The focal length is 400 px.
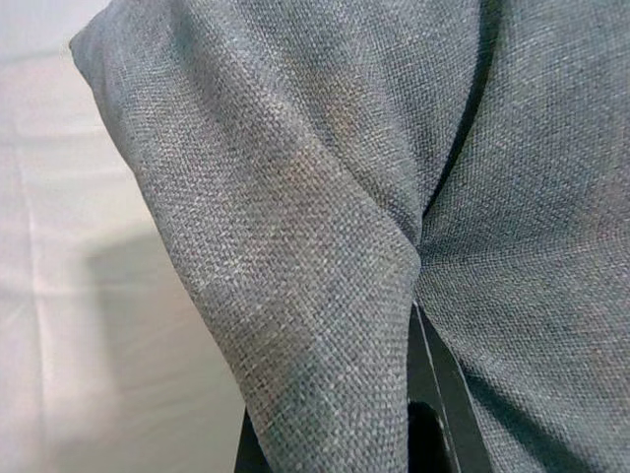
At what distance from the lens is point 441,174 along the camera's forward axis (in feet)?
0.28

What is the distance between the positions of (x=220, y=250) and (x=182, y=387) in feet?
1.04

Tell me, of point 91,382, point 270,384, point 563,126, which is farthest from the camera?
point 91,382

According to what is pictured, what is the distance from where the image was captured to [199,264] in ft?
0.23

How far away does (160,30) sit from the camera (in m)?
0.10

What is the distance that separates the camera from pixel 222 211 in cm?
7.3

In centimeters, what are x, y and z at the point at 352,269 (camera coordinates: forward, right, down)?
(6.3, 0.5, 0.5)

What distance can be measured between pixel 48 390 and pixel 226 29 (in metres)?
0.38

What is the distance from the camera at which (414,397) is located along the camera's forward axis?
6.4 cm

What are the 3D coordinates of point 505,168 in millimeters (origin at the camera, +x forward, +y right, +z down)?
(83, 39, -14)

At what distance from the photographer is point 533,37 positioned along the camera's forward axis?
0.258ft

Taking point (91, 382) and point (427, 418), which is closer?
point (427, 418)

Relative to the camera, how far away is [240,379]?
0.06 metres

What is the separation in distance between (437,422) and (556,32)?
76 millimetres

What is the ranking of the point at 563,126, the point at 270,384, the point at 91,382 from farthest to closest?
1. the point at 91,382
2. the point at 563,126
3. the point at 270,384

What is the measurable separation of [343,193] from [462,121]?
1.39 inches

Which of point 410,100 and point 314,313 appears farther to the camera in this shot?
point 410,100

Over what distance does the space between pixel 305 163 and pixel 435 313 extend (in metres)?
0.05

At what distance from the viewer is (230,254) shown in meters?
0.07

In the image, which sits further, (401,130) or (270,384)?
(401,130)

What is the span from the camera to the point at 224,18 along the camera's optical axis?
8.5cm

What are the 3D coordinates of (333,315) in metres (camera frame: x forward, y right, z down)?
(0.060, 0.002, 0.012)

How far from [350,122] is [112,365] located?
0.36 meters
